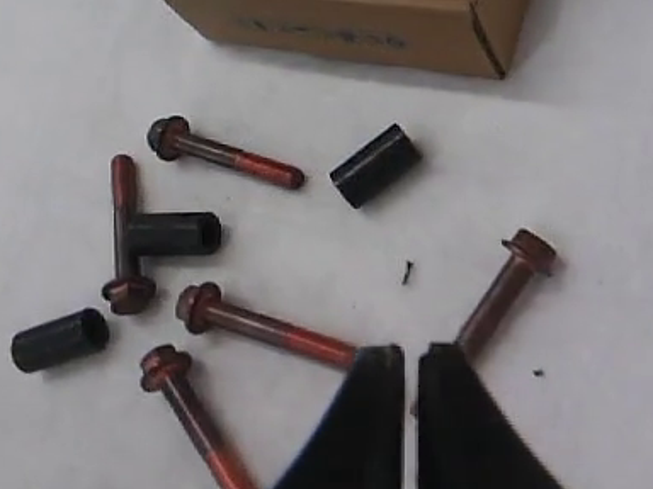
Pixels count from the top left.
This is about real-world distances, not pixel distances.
how far between pixel (245, 364) and pixel (546, 240)
A rough figure will do.
I'd say 13cm.
What's the distance from my viewpoint to pixel (242, 102)? A rough figure will do.
37cm, roughly.
For the log: distance between pixel (242, 102) and pixel (351, 126)? A rough figure will do.
I'd say 6cm.
Tell me how far into the scene pixel (104, 396) sits, measured from the camera. A rough figure will do.
Close to 35cm.
Say the depth of pixel (245, 364). A rough figure will do.
It's 33cm away.
